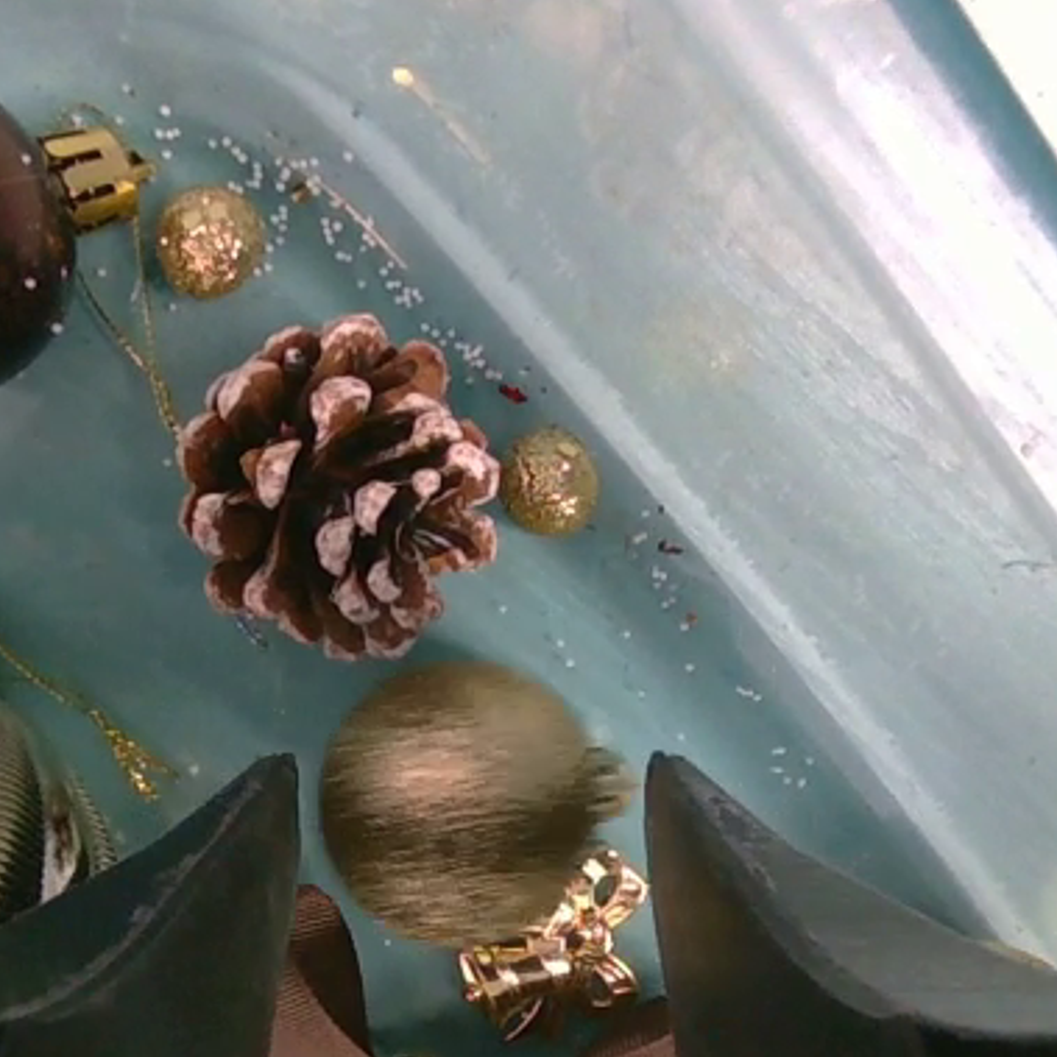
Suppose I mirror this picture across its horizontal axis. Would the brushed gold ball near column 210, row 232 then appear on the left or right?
left
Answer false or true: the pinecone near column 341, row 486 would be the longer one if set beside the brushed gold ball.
true
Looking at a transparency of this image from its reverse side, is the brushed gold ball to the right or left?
right
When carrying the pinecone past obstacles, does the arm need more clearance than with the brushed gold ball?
yes
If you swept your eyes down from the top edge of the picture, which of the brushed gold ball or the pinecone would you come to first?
the brushed gold ball
